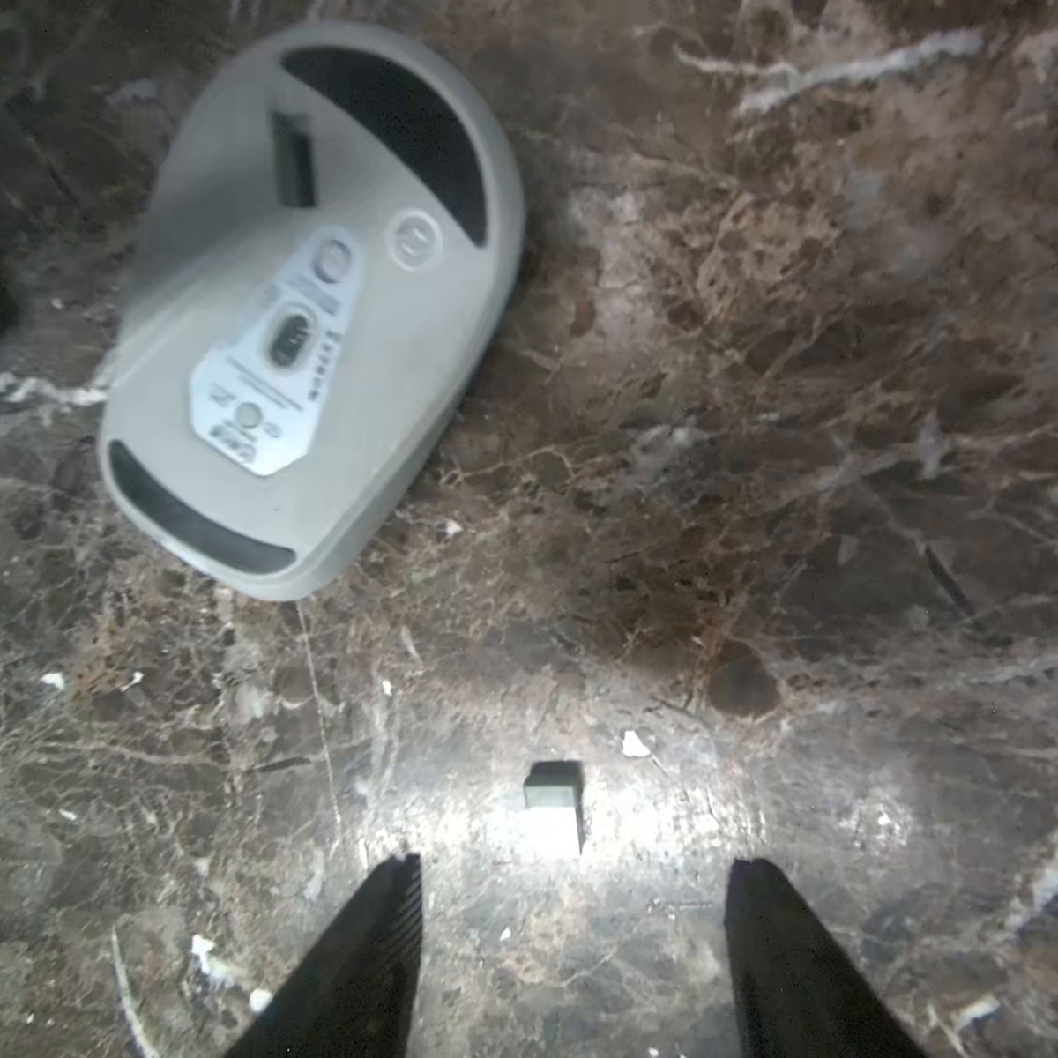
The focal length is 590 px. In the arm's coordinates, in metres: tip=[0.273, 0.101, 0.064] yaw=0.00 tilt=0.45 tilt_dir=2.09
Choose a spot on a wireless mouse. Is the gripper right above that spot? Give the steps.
Wireless mouse: pixel (331, 229)
Spot straight below the gripper: (620, 745)
Gap right in the image ≈ -0.042 m
Gap up in the image ≈ 0.099 m
Image right, in the arm's axes = (cos(yaw), sin(yaw)) = (cos(0.00), sin(0.00)) = (1.000, 0.000)
Image up, in the arm's axes = (-sin(yaw), cos(yaw)) = (0.000, 1.000)
Move = gap right × image right + gap up × image up = -0.042 × (1.000, 0.000) + 0.099 × (0.000, 1.000) = (-0.042, 0.099) m
Target = tip + move = (0.273, 0.101) + (-0.042, 0.099) = (0.231, 0.200) m
Length of the move = √((-0.042)² + 0.099²) = 0.108 m
Lined up (within 0.02 m)? 0.108 ≥ 0.02, so no
